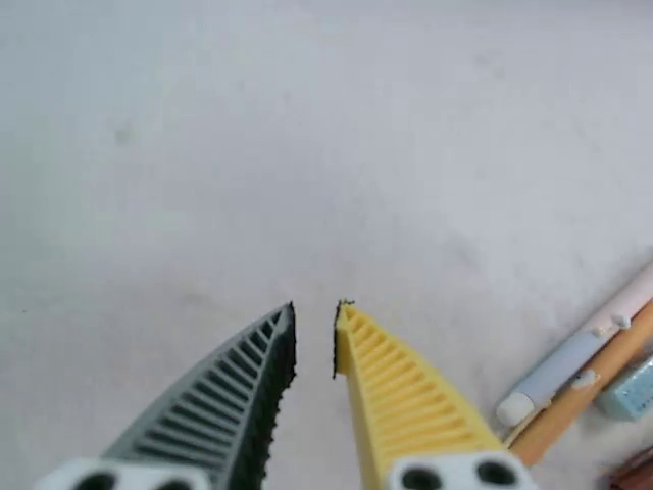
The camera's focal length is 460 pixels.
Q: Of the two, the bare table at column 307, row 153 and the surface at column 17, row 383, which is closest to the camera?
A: the surface at column 17, row 383
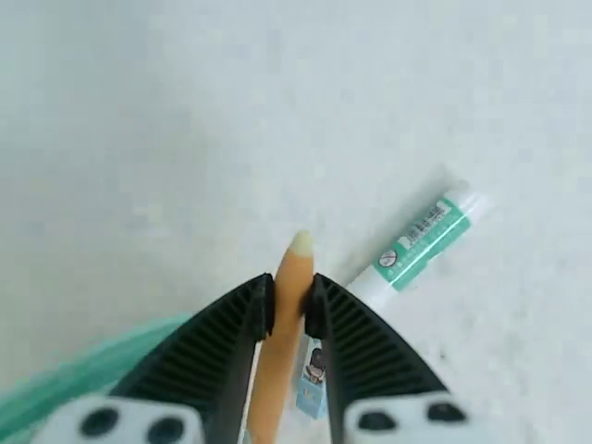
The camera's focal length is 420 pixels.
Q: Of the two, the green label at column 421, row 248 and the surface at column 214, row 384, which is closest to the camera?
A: the surface at column 214, row 384
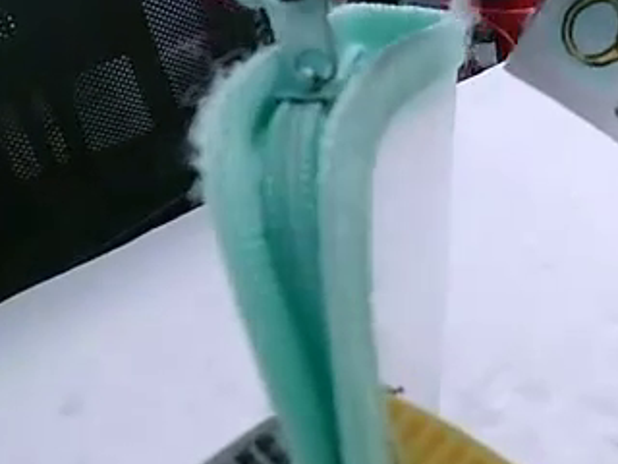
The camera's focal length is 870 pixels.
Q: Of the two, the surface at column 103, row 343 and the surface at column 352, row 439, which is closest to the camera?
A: the surface at column 352, row 439
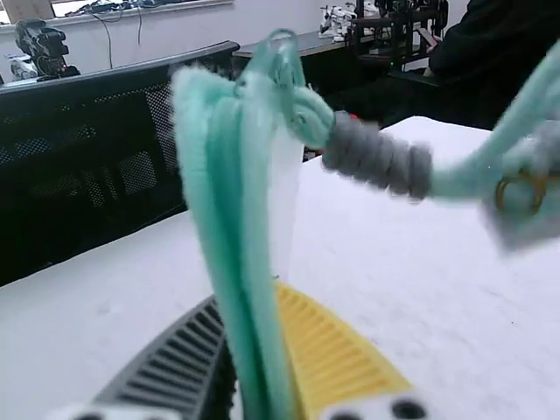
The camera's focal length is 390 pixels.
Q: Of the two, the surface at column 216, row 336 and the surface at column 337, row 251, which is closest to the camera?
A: the surface at column 216, row 336
